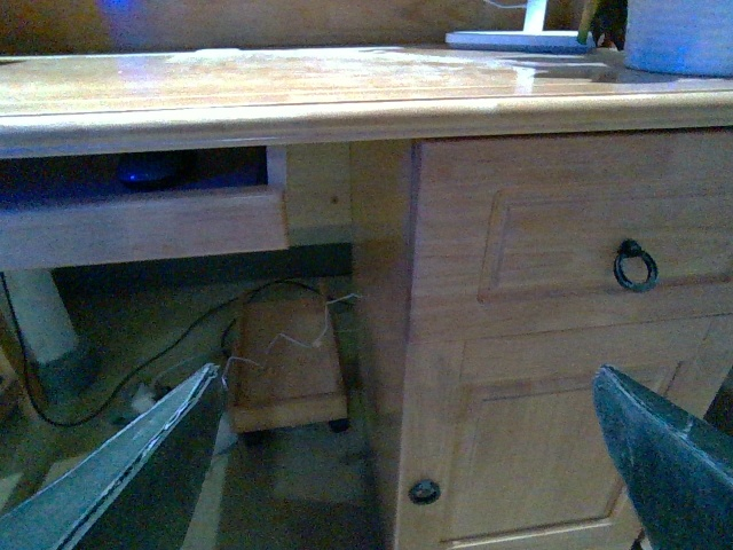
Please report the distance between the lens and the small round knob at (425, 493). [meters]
Around 0.576 m.
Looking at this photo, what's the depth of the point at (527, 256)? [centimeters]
Around 40.0 cm.
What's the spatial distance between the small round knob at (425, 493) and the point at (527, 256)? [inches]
Around 13.7 in.
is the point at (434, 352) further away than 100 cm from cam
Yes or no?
No.
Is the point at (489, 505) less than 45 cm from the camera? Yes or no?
No.
